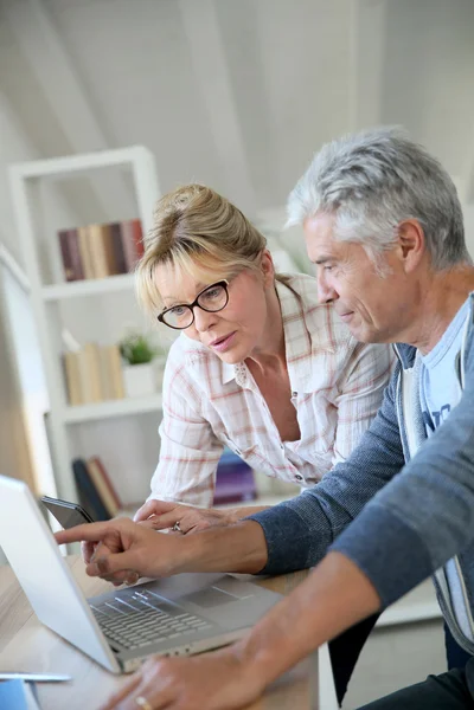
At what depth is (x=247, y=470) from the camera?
381cm

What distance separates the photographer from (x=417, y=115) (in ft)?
17.0

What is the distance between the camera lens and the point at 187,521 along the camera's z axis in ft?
5.03

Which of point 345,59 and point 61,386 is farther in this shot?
point 345,59

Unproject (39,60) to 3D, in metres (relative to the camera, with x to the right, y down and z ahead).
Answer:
(-0.94, -1.40, 4.17)

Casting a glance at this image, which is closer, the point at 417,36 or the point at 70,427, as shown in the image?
the point at 70,427

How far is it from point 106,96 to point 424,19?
1.69m

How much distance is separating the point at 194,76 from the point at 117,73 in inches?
15.6

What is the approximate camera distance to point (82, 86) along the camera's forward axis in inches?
175

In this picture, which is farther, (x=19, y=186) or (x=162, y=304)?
(x=19, y=186)

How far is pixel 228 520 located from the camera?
1.63m

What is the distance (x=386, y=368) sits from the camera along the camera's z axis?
1.87 m

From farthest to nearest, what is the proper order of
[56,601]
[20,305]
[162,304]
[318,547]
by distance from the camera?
[20,305]
[162,304]
[318,547]
[56,601]

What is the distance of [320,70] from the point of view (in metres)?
4.74

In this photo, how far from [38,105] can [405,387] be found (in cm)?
348

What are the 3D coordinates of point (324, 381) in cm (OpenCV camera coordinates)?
(18, 6, 186)

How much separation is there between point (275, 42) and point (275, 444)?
9.90 feet

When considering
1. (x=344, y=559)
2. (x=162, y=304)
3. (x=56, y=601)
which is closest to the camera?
(x=344, y=559)

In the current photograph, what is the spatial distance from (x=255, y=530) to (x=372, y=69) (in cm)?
387

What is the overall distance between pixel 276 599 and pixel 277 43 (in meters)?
3.75

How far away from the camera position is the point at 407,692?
1345 millimetres

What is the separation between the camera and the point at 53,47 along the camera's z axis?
4156 mm

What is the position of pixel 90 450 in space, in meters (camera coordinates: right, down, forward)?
(-0.69, 0.45, 4.14)
